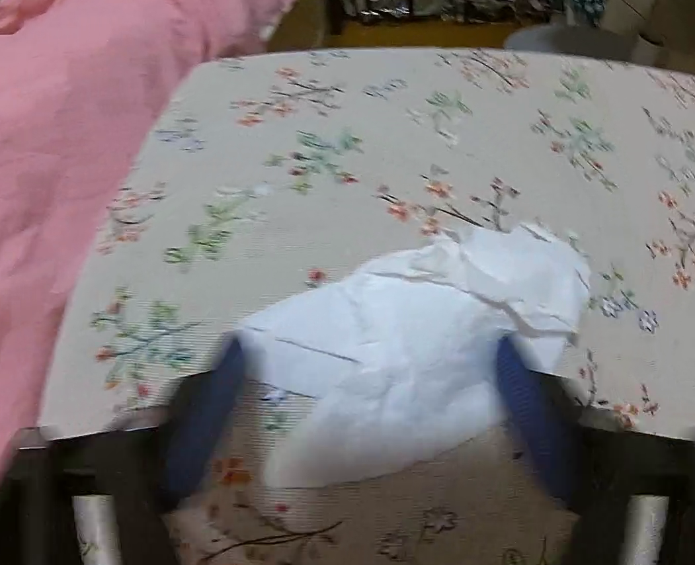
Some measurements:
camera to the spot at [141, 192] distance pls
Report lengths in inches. 6.6 inches
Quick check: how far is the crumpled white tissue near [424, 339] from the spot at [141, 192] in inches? 5.5 inches
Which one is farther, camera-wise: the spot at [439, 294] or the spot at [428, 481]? The spot at [439, 294]
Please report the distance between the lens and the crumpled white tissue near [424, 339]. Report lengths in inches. 4.8 inches
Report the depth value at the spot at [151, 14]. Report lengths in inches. 9.4 inches
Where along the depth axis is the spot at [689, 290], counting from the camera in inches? 4.9 inches
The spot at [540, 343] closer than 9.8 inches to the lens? Yes
